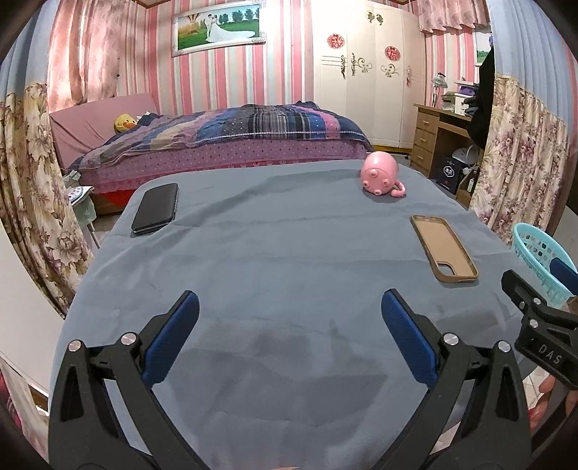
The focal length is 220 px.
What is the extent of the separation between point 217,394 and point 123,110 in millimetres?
2865

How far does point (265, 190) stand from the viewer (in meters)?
0.41

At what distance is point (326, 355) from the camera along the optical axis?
0.17m

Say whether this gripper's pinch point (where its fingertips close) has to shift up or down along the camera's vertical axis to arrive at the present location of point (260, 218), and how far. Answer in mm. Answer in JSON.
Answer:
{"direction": "up", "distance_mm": 53}

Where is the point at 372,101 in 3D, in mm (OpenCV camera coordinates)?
(1023, -1574, 2268)

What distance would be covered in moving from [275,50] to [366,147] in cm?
231.7

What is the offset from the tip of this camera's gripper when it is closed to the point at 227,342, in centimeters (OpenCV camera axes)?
(-5.5, 6.6, 4.6)

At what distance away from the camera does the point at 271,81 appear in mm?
2575

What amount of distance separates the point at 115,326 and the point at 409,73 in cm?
331.5

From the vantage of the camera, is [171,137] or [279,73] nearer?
[171,137]

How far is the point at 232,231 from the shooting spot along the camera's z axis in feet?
1.03

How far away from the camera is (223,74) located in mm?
2426

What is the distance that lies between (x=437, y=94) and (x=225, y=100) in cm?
278.3

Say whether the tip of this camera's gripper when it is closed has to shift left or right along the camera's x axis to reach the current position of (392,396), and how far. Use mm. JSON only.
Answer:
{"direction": "right", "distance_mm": 84}

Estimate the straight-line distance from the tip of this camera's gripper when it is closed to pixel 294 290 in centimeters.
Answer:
10.1

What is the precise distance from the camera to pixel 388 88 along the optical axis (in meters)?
2.17

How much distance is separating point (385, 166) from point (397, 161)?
7.676 feet

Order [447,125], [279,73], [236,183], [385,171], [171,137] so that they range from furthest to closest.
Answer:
[279,73] → [447,125] → [171,137] → [236,183] → [385,171]

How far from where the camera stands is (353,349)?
169 millimetres

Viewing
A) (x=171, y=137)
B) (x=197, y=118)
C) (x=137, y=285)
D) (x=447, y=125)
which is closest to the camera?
(x=137, y=285)

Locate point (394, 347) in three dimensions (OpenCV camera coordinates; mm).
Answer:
(95, 106, 164)

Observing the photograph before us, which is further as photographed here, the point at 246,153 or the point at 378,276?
the point at 246,153

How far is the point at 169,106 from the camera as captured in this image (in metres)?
2.55

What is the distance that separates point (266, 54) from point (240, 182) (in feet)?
9.71

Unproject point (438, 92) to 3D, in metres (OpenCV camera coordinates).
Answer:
(1.792, -1.647, 1.833)

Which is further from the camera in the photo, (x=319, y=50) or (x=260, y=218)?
(x=319, y=50)

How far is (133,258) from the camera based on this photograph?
0.25 metres
